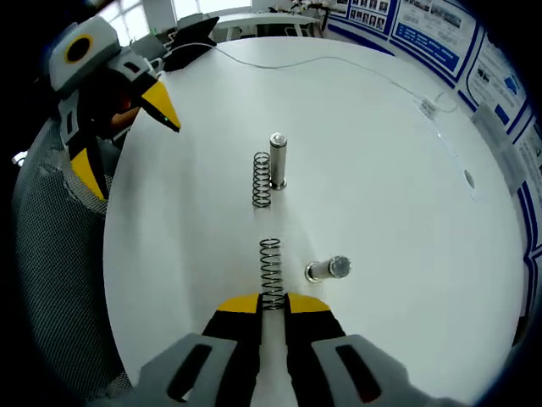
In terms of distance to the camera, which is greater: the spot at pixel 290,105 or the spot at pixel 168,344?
spot at pixel 290,105
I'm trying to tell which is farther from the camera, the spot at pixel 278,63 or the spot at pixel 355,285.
spot at pixel 278,63
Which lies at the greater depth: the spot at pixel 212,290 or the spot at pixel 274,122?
spot at pixel 274,122
